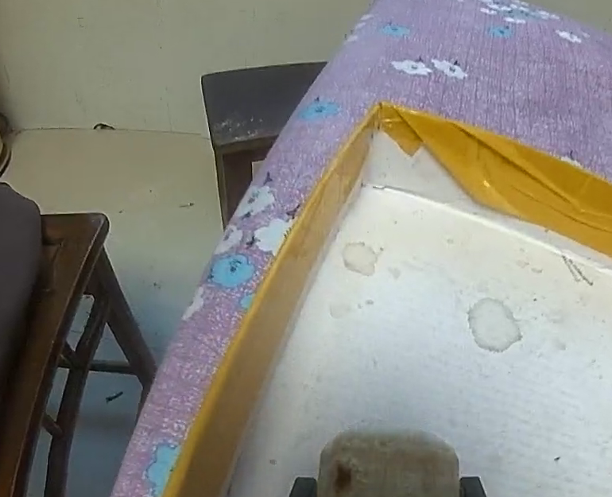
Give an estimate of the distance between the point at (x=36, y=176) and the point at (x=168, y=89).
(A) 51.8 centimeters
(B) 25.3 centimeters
A
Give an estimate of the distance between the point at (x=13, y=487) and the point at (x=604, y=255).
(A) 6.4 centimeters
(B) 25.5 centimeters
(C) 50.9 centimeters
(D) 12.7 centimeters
C
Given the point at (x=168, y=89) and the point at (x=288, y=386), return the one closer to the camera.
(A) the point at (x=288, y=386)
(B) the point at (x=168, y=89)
A
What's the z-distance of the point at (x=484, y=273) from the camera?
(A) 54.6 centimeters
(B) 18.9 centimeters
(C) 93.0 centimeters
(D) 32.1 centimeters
B
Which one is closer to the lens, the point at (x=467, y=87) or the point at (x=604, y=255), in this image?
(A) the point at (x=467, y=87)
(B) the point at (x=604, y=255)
B
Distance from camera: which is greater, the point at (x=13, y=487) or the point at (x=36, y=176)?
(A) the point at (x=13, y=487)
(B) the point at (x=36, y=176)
B
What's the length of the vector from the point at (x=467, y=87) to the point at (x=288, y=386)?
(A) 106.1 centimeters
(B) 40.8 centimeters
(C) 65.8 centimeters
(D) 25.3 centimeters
D
